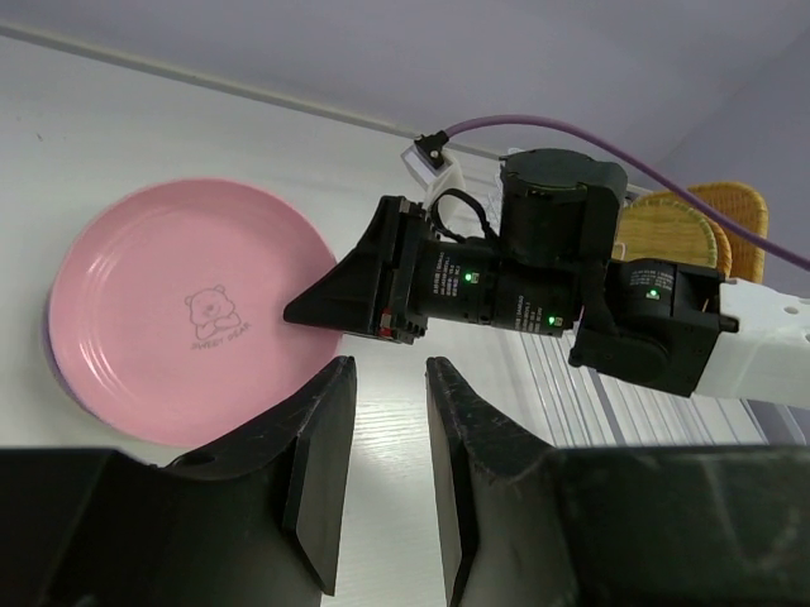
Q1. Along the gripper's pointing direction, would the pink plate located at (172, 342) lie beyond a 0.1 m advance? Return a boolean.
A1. true

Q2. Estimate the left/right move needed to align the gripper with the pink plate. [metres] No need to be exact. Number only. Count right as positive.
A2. -0.18

